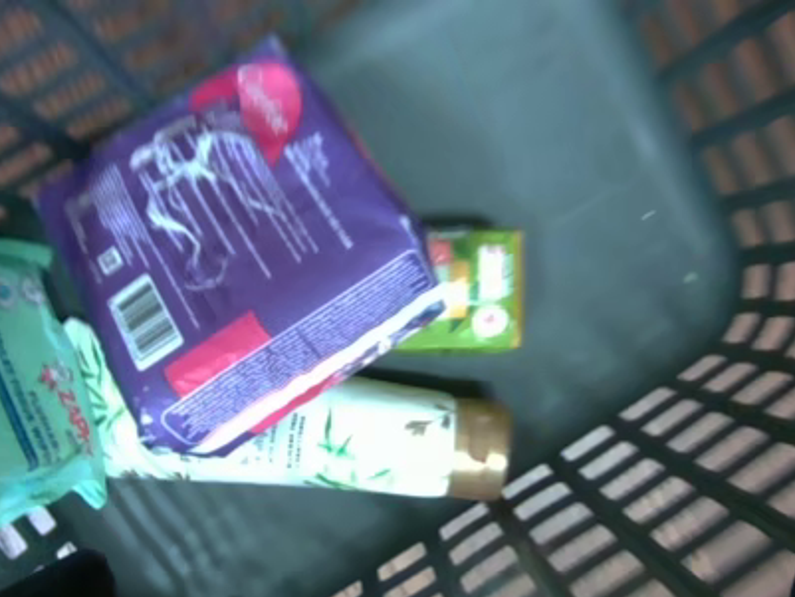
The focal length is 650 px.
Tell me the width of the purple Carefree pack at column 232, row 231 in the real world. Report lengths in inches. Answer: My estimate is 4.6 inches.
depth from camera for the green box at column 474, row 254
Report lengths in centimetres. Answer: Around 28.7 centimetres.
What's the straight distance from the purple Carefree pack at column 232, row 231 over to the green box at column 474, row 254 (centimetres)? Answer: It's about 10.6 centimetres.
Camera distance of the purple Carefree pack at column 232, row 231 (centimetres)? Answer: Around 22.9 centimetres.
